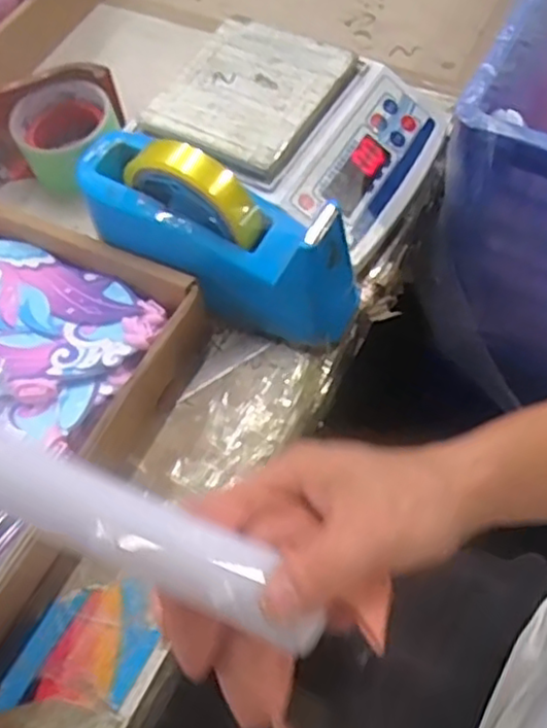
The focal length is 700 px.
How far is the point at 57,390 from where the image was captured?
0.454 metres

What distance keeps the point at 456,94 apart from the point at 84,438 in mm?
444

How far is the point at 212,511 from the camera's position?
0.973 feet

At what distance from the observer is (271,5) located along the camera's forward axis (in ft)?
2.336

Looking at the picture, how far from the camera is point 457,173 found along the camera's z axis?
0.519 m

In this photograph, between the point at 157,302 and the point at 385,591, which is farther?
the point at 157,302

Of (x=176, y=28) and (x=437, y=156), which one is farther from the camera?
(x=176, y=28)

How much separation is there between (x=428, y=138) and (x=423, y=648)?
39.1 centimetres

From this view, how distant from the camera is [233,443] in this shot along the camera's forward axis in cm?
47.7

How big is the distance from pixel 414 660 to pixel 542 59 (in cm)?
46.0

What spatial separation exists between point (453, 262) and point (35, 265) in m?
0.350

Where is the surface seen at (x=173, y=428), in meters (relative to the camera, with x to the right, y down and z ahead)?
(-0.069, 0.044, 0.488)

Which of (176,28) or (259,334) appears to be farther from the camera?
(176,28)

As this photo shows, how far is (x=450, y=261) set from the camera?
0.614 m

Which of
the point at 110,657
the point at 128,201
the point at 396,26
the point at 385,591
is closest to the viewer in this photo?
the point at 385,591

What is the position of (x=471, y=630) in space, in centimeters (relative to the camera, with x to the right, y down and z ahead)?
(13.5, 18.1, 49.3)

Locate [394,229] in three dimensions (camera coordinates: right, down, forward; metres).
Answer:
(0.095, -0.107, 0.543)

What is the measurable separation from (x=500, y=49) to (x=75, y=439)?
1.360 ft

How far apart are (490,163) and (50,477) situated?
384 millimetres

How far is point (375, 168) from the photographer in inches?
21.36

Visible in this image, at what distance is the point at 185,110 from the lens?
53.3cm

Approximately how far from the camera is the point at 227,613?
0.277 meters

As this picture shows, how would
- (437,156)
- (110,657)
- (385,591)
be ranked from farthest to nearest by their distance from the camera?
1. (437,156)
2. (110,657)
3. (385,591)
